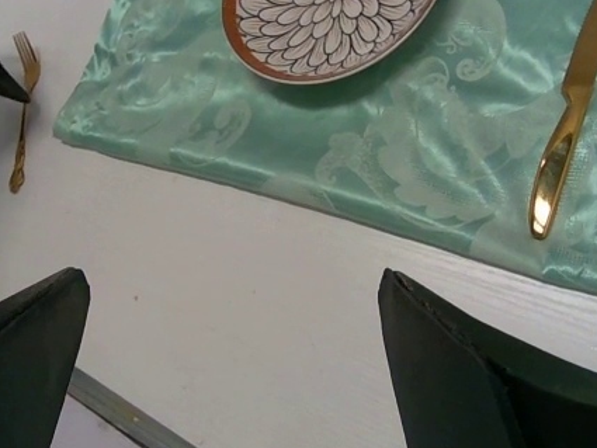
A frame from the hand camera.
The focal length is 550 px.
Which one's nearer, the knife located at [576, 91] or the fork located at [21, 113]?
the knife
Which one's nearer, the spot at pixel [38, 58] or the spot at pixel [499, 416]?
the spot at pixel [499, 416]
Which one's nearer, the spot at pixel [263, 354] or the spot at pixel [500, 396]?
the spot at pixel [500, 396]
